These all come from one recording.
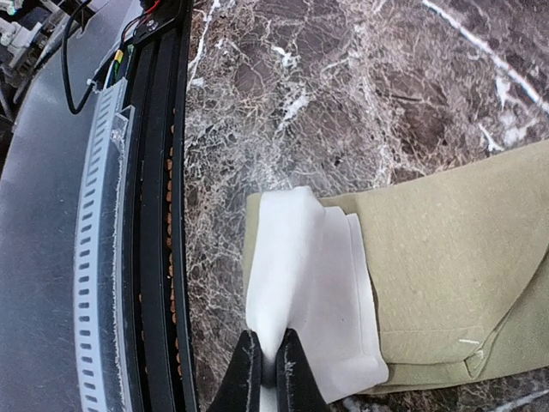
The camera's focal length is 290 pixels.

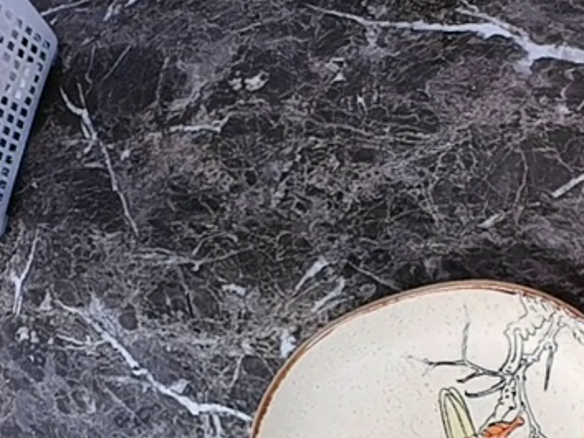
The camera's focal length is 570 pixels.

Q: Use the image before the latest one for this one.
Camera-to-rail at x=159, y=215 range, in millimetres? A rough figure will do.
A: approx. 187 millimetres
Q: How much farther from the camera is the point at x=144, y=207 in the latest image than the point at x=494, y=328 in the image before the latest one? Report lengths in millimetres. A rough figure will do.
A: 282 millimetres
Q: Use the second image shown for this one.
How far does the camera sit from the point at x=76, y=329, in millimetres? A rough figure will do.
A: approx. 370 millimetres
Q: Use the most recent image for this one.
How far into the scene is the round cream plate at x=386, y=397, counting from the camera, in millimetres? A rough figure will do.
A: approx. 261 millimetres
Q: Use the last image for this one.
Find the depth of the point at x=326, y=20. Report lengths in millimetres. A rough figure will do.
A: approx. 341 millimetres
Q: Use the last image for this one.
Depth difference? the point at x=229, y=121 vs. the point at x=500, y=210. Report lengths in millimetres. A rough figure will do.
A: approx. 85 millimetres
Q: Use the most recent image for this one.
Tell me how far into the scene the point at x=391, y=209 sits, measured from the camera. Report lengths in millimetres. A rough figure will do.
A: approx. 295 millimetres
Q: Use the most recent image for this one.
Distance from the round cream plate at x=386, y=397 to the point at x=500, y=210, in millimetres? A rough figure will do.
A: approx. 107 millimetres
